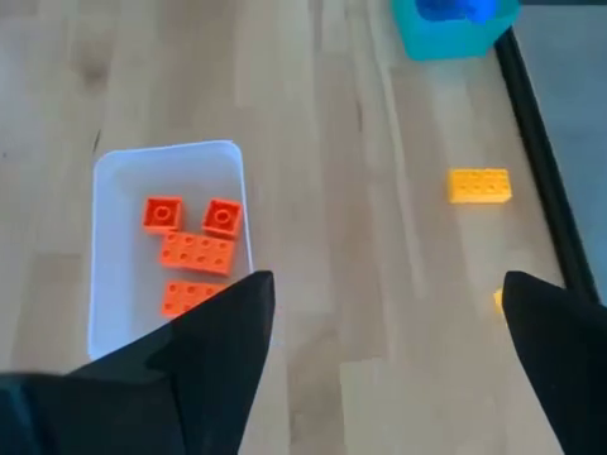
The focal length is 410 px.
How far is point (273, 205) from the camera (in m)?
0.43
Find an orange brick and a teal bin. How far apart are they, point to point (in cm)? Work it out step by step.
Orange brick: at (194, 252), depth ≈ 38.3 cm
Teal bin: at (452, 38), depth ≈ 48.8 cm
Gap in the image plane ≈ 36.4 cm
Depth gap = 48.8 − 38.3 = 10.5 cm
Total distance = √(gap in the image plane² + depth gap²) = √(36.4² + 10.5²) = 37.9 cm
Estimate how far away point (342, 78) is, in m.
0.50
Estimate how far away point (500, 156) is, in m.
0.48
